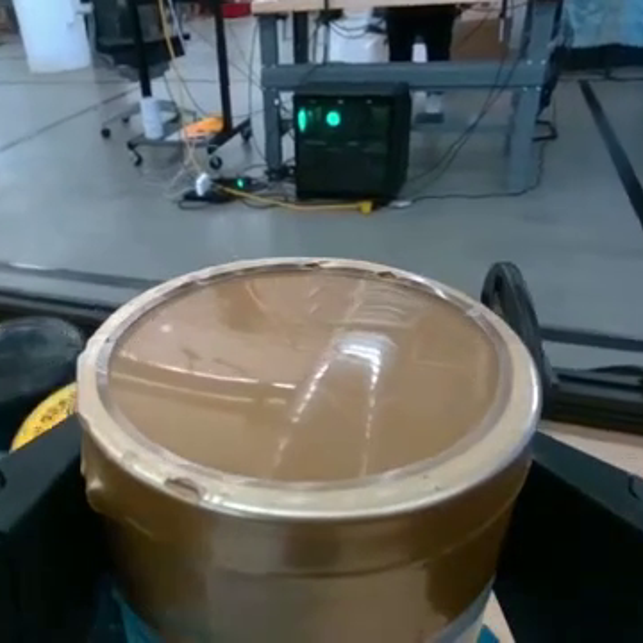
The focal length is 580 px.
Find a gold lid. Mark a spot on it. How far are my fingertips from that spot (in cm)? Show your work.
Where the fingertips would meet: pixel (294, 425), depth ≈ 10.9 cm
Gold lid: pixel (304, 386), depth ≈ 7.7 cm
Forward = object depth − fingertip depth = 7.7 − 10.9 = -3.2 cm
Right of the fingertips ≈ -0.2 cm
Down from the fingertips ≈ -1.1 cm
Straight-line distance = √(forward² + right² + down²) = √((-3.2)² + (-0.2)² + (-1.1)²) = 3.4 cm
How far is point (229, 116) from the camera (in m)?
3.545
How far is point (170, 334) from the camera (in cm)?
8.7
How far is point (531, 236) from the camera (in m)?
2.399
